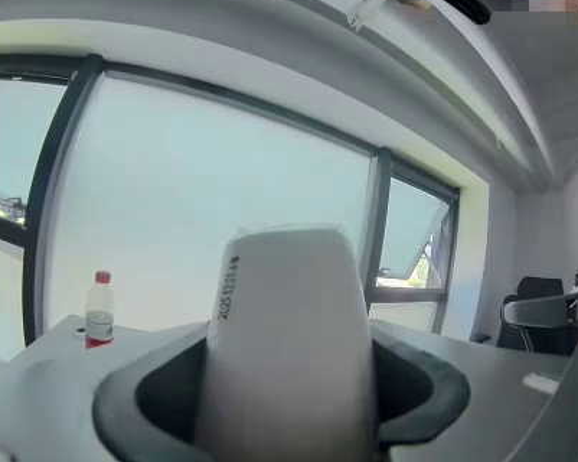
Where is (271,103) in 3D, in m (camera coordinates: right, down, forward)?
(-0.085, -0.634, 0.976)

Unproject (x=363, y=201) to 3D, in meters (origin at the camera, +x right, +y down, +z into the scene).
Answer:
(0.462, -0.180, 1.293)

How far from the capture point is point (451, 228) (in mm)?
1550

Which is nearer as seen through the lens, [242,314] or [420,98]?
[242,314]

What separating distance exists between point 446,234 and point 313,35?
5.631 feet

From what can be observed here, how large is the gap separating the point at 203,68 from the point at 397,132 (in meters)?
0.98

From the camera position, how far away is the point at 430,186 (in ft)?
4.62

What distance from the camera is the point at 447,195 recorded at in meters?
1.49

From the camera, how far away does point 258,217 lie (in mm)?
1055

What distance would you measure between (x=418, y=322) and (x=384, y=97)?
162.6 centimetres

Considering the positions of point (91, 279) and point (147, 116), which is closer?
point (91, 279)

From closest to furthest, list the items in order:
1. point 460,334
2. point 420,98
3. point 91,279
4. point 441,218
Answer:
1. point 91,279
2. point 420,98
3. point 460,334
4. point 441,218

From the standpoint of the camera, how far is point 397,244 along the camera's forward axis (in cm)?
159.4

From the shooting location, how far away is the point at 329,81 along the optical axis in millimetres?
775

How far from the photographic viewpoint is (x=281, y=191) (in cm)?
109.6

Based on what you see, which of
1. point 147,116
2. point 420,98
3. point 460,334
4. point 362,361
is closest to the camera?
point 362,361

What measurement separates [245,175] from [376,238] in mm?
802

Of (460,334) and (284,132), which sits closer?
(284,132)

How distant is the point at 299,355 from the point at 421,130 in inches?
50.72

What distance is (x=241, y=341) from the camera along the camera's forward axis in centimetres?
7.5

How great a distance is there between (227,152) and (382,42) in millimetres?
868

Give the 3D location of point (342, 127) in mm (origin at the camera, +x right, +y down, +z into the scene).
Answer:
(292, -559, 1092)

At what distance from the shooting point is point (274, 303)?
7.7 cm
